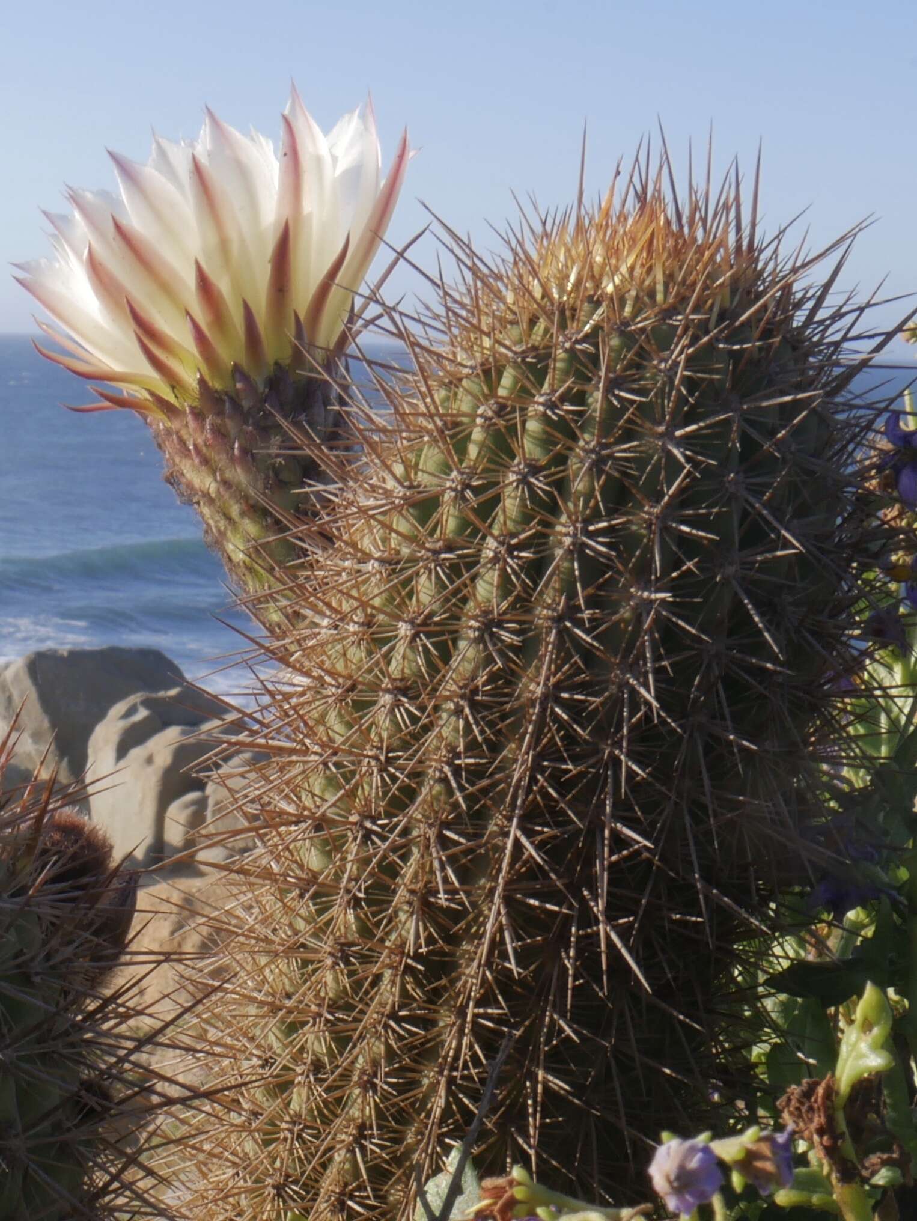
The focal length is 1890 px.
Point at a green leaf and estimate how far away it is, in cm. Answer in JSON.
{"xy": [865, 1043], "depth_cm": 44.0}
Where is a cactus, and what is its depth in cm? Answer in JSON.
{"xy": [546, 718], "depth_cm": 49.3}
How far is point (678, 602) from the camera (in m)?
0.501
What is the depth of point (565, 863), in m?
0.500
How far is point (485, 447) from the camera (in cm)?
51.9
